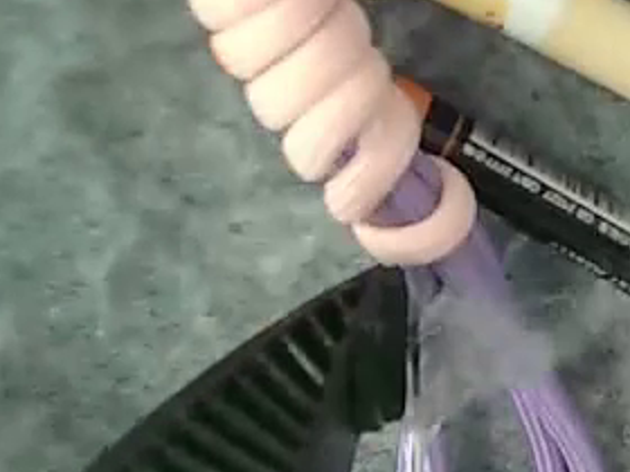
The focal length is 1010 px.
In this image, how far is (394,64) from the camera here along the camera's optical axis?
135 mm

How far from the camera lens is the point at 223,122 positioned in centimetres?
14.5

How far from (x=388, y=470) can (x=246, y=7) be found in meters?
0.095

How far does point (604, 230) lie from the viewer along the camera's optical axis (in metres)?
0.133

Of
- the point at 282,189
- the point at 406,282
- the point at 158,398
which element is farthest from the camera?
the point at 158,398

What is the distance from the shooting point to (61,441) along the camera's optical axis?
0.180 m

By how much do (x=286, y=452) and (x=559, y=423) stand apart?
0.248 feet

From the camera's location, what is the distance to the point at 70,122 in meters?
0.148

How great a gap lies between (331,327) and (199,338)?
0.172 ft

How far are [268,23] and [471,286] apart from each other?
0.164 feet

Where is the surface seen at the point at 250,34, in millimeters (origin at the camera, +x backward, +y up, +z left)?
(-107, 21, 7)

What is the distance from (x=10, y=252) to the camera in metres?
0.161

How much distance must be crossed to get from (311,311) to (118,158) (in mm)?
47

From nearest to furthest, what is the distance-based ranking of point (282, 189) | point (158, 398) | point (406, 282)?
1. point (406, 282)
2. point (282, 189)
3. point (158, 398)

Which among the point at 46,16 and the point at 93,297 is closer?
the point at 46,16

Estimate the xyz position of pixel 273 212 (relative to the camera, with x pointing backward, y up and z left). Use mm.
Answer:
(-151, 3, 6)

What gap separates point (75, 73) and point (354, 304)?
5.3 centimetres

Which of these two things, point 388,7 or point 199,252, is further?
point 199,252

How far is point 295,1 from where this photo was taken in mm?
106

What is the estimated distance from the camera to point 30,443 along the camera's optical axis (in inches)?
7.13

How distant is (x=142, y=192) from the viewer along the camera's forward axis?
152mm

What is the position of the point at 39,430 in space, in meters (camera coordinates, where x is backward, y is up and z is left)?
(-0.179, -0.031, 0.044)
